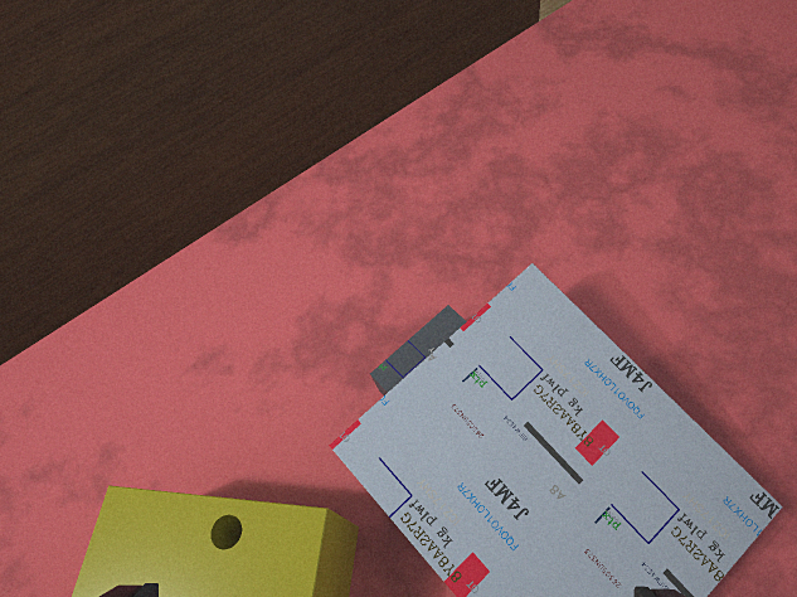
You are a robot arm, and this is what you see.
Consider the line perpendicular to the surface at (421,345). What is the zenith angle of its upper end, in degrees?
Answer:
0°
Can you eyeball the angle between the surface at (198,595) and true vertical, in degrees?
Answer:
90°
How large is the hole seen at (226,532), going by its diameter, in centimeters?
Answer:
1.5 centimetres
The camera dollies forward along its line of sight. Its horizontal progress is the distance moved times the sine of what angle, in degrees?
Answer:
30°
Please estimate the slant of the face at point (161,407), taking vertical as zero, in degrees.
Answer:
90°
